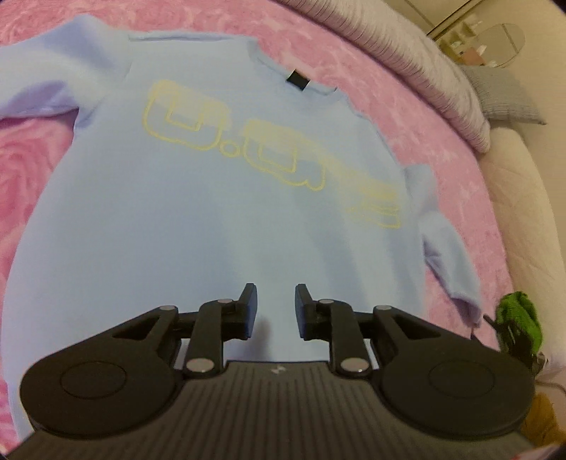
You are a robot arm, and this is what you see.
The distance from the camera to the point at [500, 251] comes out to 684 millimeters.
The point at [183, 35] and the point at [500, 251] are 1059 millimeters apart.
Compared with the point at [273, 310], the point at [183, 35] is farther from the lens by 61 millimeters.
Along the camera's viewing axis, the point at [126, 124] is 190 millimeters out.
The z-distance from the camera to the point at [171, 176] is 202 millimeters.
Measured from the camera, the point at [401, 109] sits behind the point at [86, 210] by 391 millimeters.
The direct distance between the point at [171, 176] and the point at [126, 124] works out to 67 millimeters.
